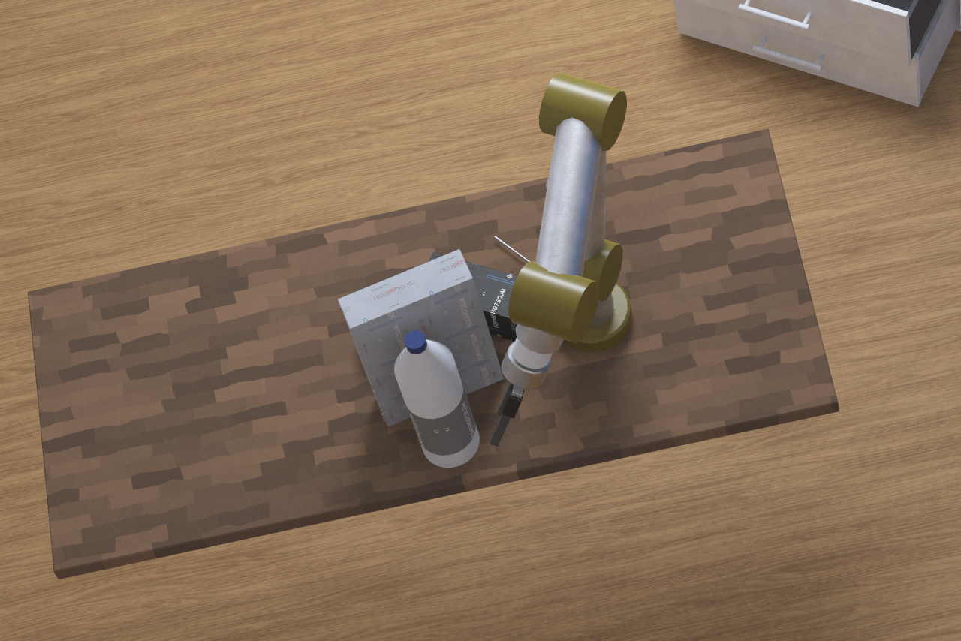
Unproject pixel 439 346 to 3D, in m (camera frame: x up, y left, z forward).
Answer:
(-0.037, 0.059, 4.306)

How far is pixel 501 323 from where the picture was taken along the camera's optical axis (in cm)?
455.3

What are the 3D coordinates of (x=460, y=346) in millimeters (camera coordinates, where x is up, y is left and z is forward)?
(-38, 29, 4438)

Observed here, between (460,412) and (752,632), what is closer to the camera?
(460,412)

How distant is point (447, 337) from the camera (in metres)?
4.405

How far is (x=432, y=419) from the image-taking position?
4365 millimetres

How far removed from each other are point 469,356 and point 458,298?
16.5 centimetres

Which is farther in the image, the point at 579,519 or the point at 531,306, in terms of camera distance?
the point at 579,519

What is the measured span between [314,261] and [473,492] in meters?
0.672

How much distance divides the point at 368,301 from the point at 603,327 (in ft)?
1.359

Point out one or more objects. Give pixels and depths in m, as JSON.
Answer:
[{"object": "bottle", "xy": [436, 401], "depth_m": 4.323}]

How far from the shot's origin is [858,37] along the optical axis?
5282 mm

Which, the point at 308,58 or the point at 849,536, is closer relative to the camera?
the point at 849,536

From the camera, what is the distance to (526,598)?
5.090m

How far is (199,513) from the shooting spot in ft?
14.842

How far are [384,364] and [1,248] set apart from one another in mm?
1447

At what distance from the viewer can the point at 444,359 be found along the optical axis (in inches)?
169.15

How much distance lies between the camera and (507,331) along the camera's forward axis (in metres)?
4.567
